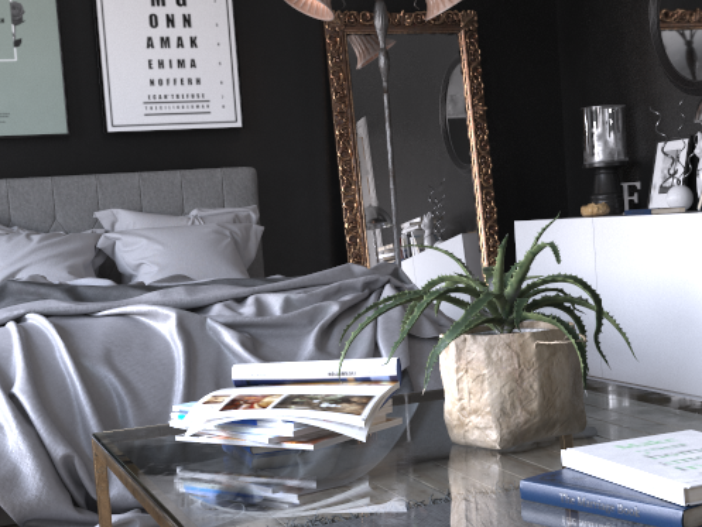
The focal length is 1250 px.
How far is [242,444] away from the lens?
2.15 m

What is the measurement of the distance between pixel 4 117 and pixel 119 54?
71 cm

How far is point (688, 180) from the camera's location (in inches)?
265

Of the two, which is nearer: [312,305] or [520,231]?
[312,305]

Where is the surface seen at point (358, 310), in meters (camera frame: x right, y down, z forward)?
(0.03, 0.18, 4.79)

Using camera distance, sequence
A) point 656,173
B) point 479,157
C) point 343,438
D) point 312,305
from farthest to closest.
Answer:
point 479,157 > point 656,173 > point 312,305 > point 343,438

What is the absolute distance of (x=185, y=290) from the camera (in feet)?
16.2

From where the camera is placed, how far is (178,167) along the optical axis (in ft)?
23.7

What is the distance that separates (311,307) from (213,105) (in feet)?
9.30

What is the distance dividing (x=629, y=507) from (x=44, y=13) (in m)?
5.99

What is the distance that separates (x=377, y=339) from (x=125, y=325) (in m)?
0.92

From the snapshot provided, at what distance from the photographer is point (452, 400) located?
212 centimetres

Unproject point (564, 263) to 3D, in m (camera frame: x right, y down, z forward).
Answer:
(1.16, 0.00, 6.77)

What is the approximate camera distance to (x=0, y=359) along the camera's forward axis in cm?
435

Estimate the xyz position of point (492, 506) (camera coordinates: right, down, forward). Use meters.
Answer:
(0.19, 0.33, 1.67)

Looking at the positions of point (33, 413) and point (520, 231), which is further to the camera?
point (520, 231)

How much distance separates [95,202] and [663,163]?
10.2ft

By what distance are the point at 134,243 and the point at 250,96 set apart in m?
1.30

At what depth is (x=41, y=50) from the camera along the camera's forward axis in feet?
22.7

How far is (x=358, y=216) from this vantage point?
292 inches

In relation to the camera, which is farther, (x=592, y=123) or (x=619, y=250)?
(x=592, y=123)

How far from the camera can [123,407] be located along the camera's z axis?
4310mm

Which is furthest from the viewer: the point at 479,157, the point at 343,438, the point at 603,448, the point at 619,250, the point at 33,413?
the point at 479,157
